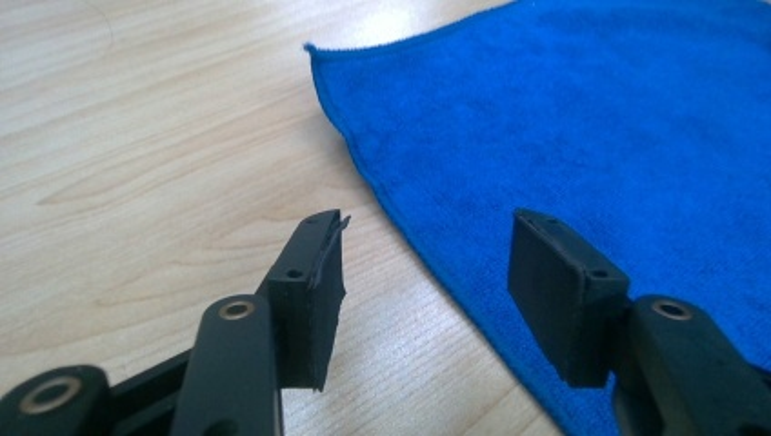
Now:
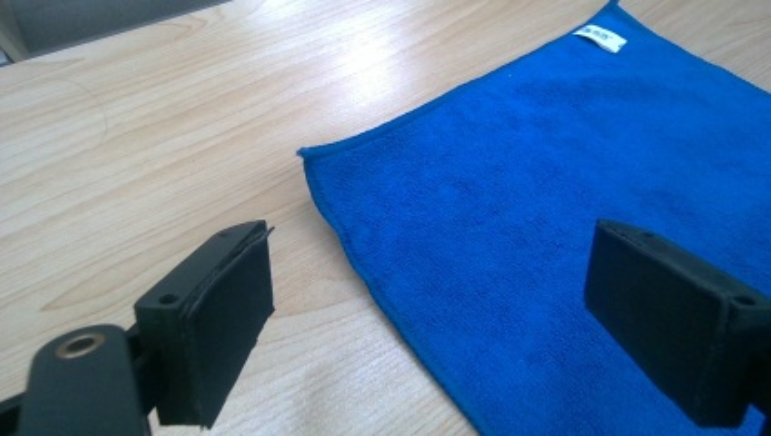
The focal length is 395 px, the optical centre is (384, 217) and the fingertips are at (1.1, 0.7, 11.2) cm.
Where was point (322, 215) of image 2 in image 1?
[329, 119]
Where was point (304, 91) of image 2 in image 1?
[316, 15]
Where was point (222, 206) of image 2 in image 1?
[227, 116]
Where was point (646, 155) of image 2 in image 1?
[678, 83]
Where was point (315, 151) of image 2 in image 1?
[324, 55]
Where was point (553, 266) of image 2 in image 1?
[573, 183]
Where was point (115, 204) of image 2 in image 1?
[118, 111]
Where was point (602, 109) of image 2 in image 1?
[632, 39]
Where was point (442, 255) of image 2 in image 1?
[454, 168]
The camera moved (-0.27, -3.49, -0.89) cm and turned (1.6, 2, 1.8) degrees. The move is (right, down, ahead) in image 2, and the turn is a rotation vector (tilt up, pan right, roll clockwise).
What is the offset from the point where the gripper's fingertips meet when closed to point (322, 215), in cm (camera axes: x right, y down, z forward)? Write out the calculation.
Match in image 1: (329, 119)
Lens distortion: small
Corrected for the turn = (329, 119) rotated by (-1.6, -2, -1.8) degrees = (312, 132)
Disparity in y = 132 − 215 = -83 px
Pixels from centre = 132 − 217 = -85 px
Depth = (focal length × move down − pixels from centre × move ahead) / disparity = (395 × (-3.49) − (-85) × (-0.89)) / (-83) = (-1378.55 − 75.65) / (-83) = -1454.2 / (-83) = 17.5 cm
Right of the camera = (x − centre x) × depth / focal length = (322 − 384) × 17.5 / 395 = -2.7 cm
Down from the camera = (y − centre y) × depth / focal length = (215 − 217) × 17.5 / 395 = -0.1 cm
From the fingertips = (right, down, depth) − fingertips = (-2.7, -0.1, 17.5) − (1.1, 0.7, 11.2) = (-3.8, -0.8, 6.3) cm
Between the fingers? no
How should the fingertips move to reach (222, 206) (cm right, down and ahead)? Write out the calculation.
Match in image 1: (227, 116)
Lens distortion: small
Corrected for the turn = (227, 116) rotated by (-1.6, -2, -1.8) degrees = (209, 131)
Disparity in y = 131 − 206 = -75 px
Pixels from centre = 131 − 217 = -86 px
Depth = (focal length × move down − pixels from centre × move ahead) / disparity = (395 × (-3.49) − (-86) × (-0.89)) / (-75) = (-1378.55 − 76.54) / (-75) = -1455.09 / (-75) = 19.4 cm
Right of the camera = (x − centre x) × depth / focal length = (222 − 384) × 19.4 / 395 = -8.0 cm
Down from the camera = (y − centre y) × depth / focal length = (206 − 217) × 19.4 / 395 = -0.5 cm
From the fingertips = (right, down, depth) − fingertips = (-8.0, -0.5, 19.4) − (1.1, 0.7, 11.2) = (-9.1, -1.2, 8.2) cm
Between the fingers? no
